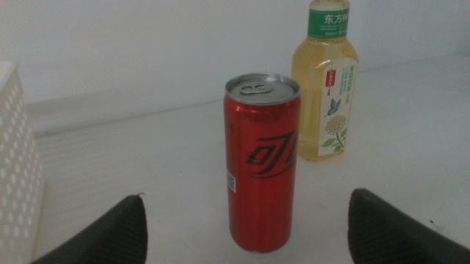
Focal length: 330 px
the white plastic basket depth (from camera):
0.30 metres
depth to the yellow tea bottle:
0.35 metres
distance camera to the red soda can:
0.22 metres
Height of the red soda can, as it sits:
0.14 metres
